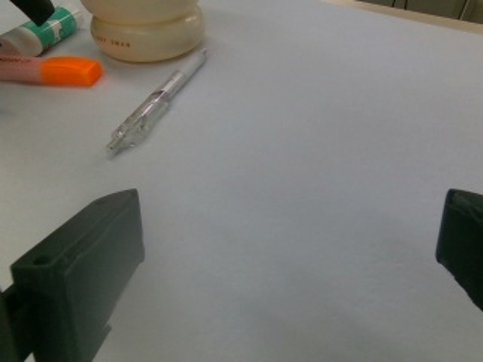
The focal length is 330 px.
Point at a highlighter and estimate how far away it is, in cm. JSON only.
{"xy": [58, 71], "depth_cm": 25.4}
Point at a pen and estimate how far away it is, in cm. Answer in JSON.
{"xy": [129, 134], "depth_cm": 20.2}
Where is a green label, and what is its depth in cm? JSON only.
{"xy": [58, 27], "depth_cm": 31.3}
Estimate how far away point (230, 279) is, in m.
0.139
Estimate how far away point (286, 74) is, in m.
0.270
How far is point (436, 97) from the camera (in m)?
0.243
